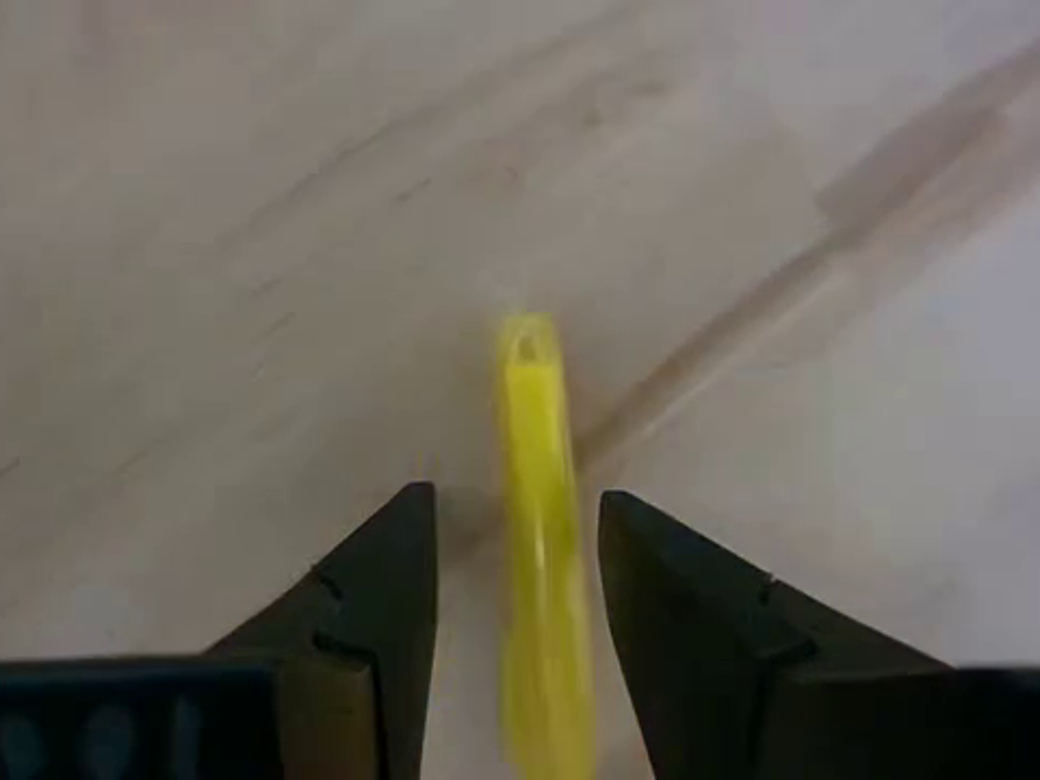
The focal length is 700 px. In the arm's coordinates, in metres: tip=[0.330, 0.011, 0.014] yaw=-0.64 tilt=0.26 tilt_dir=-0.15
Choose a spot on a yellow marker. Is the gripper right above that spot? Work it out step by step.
Yellow marker: at (536, 531)
Spot straight below the gripper: (528, 518)
Error right in the picture ≈ 0.001 m
Error up in the picture ≈ -0.002 m
Picture right, in the arm's axes = (cos(yaw), sin(yaw)) = (cos(-0.64), sin(-0.64)) = (0.802, -0.597)
Picture up, in the arm's axes = (-sin(yaw), cos(yaw)) = (0.597, 0.802)
Move = error right × picture right + error up × picture up = 0.001 × (0.802, -0.597) + (-0.002) × (0.597, 0.802) = (0.000, -0.002) m
Goal = tip + move = (0.330, 0.011) + (0.000, -0.002) = (0.330, 0.009) m
Distance to move = √(0.000² + (-0.002)²) = 0.002 m
Lined up (within 0.02 m)? 0.002 < 0.02, so yes
